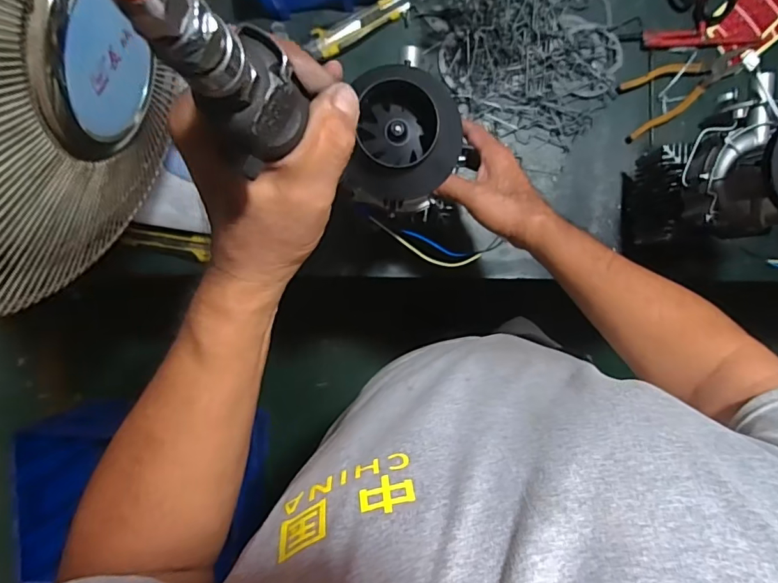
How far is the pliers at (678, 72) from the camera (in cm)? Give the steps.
Edge pixels: (627, 143), (755, 51)
True span across the view ≈ 23.4 cm
Span in the image = √((755 − 627)² + (143 − 51)²) = 158 px
Focal length ≈ 470 px
Depth = focal length × true span ÷ span in the image = 470 × 23.4 ÷ 158 = 69.6 cm
